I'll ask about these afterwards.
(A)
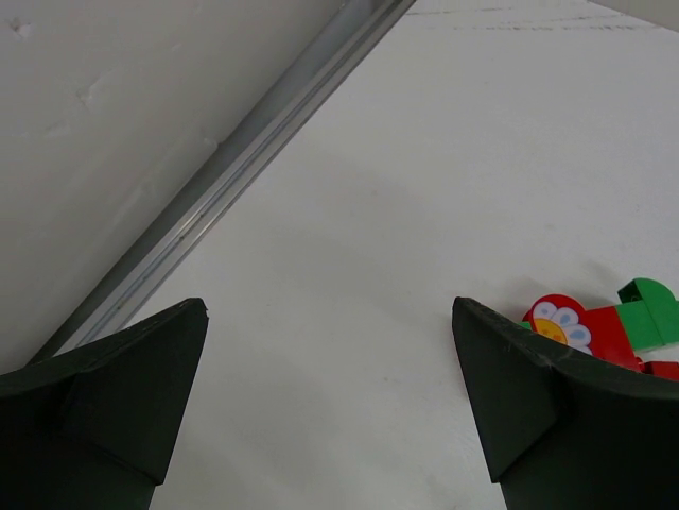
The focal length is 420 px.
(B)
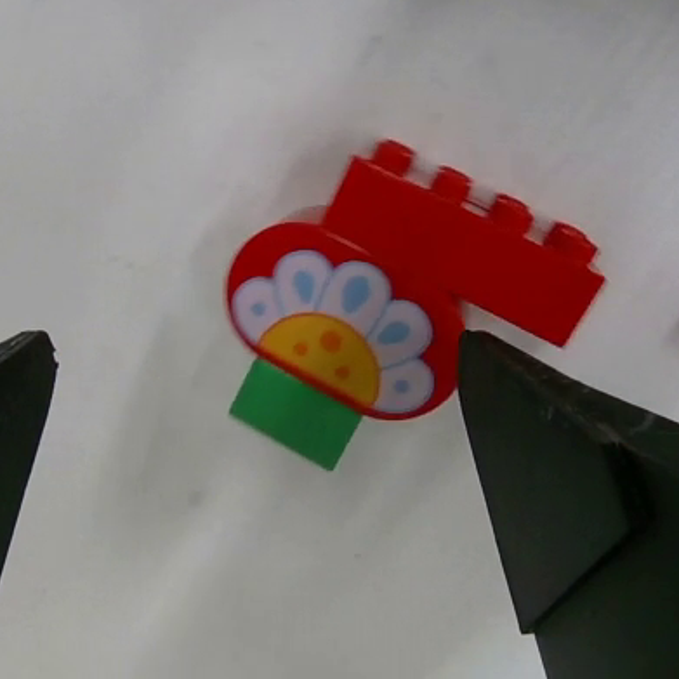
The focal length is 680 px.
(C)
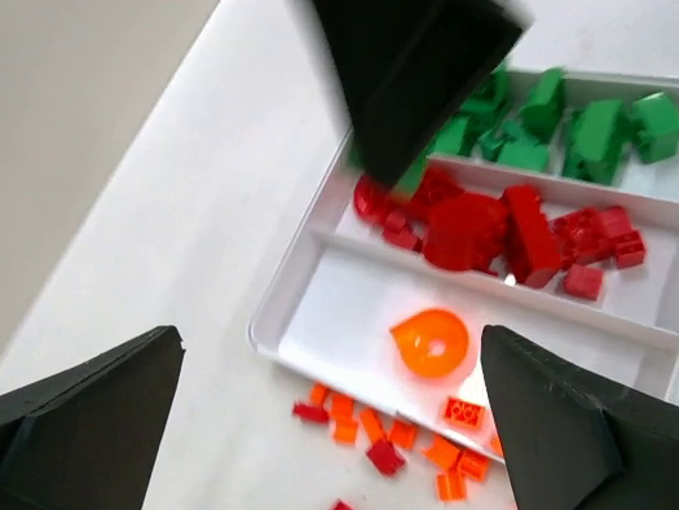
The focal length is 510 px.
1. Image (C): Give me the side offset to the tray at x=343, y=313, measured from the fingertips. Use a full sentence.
I need to move sideways to line up with the tray at x=343, y=313, and the move is 0.4cm right.
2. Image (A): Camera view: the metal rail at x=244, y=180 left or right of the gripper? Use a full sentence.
Horizontally, the metal rail at x=244, y=180 is offset from the gripper to the left.
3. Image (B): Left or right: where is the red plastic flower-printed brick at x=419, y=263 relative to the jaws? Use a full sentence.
In the photo, the red plastic flower-printed brick at x=419, y=263 is found to the right of the gripper.
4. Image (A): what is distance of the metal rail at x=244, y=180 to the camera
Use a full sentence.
From the lens, the metal rail at x=244, y=180 is about 39.6cm away.
